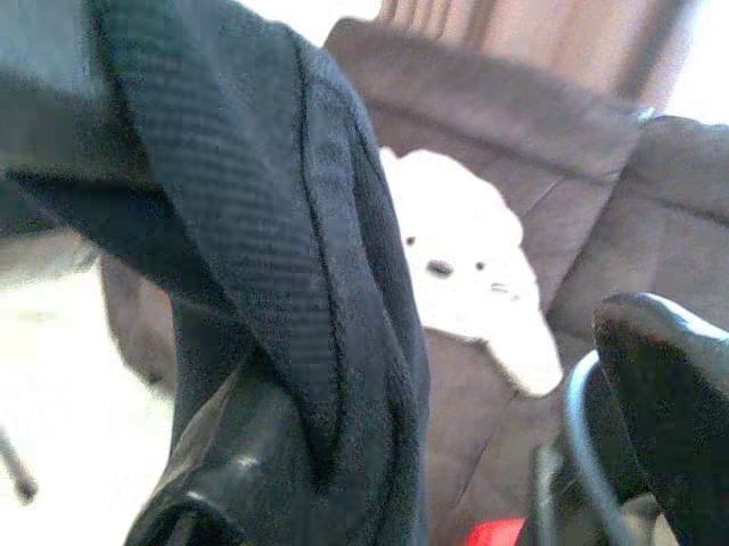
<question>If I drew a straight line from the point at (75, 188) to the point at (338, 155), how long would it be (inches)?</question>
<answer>1.4 inches</answer>
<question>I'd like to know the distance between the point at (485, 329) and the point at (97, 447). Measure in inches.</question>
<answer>28.6 inches</answer>
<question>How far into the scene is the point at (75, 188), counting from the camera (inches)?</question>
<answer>2.4 inches</answer>
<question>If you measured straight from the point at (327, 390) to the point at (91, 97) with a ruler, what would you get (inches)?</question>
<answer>1.8 inches</answer>
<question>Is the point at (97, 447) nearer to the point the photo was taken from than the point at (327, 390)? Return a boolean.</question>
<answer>false</answer>
